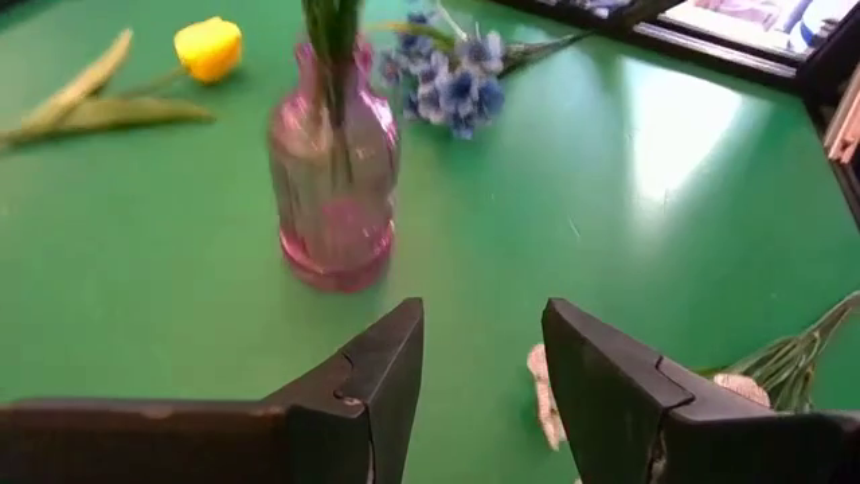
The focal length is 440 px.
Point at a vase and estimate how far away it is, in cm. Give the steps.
Position in the image: (333, 162)
Edge pixels: (270, 166), (398, 166)
Apparent size = 398 - 270 = 128 px
Actual size ≈ 6.0 cm
Depth = focal length × actual size / apparent size = 440 × 6.0 / 128 = 20.6 cm
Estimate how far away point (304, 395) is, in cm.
6.0
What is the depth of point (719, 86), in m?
0.495
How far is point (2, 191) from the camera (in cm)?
24.4
